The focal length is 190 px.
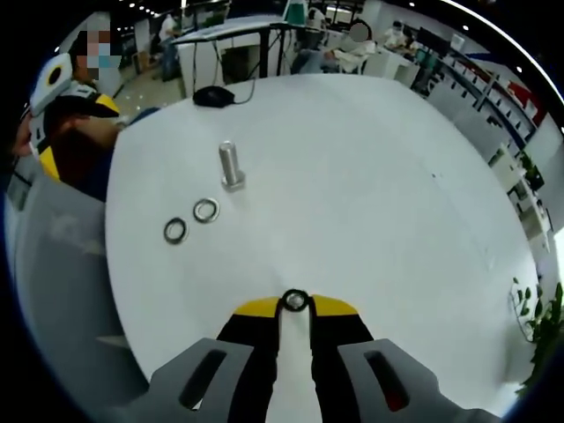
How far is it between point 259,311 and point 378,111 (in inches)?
20.79

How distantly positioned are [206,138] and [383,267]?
0.341 metres

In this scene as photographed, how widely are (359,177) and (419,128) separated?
14.50 inches

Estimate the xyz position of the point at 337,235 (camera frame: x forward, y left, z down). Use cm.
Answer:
(22.2, -5.9, 2.5)

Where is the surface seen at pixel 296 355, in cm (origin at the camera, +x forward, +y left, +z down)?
(15.2, -0.8, 14.4)

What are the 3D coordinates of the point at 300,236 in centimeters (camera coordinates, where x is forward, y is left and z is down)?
(21.7, -1.3, 2.5)

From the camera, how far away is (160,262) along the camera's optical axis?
183mm

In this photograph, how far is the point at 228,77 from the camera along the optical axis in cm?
178.0

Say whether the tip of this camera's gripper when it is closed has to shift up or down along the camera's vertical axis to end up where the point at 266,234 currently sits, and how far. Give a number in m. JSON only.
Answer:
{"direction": "up", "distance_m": 0.039}

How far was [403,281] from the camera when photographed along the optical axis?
0.652 feet

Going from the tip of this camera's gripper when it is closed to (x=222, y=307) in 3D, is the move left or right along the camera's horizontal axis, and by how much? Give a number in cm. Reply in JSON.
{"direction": "left", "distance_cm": 7.4}

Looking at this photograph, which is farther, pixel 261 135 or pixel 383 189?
pixel 261 135

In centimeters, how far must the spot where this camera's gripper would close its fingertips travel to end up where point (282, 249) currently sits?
8.6

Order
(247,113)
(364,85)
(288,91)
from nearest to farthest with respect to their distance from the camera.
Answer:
(247,113) → (288,91) → (364,85)

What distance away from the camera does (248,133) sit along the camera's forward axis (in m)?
0.300

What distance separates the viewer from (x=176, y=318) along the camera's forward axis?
0.509 ft

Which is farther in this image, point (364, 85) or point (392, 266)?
point (364, 85)

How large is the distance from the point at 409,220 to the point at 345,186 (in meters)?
0.116

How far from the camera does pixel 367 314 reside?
178mm

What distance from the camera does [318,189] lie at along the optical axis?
0.832 ft

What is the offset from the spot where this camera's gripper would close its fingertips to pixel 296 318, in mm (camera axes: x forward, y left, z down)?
(47, -4, 45)

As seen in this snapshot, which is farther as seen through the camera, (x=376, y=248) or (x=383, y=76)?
(x=383, y=76)

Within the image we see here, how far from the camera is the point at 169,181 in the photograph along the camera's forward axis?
0.238 metres

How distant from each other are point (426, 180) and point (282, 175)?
286 mm

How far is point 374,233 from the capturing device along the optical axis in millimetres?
229

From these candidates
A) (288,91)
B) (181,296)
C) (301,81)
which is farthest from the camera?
(301,81)

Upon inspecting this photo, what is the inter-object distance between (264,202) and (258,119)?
0.630 feet
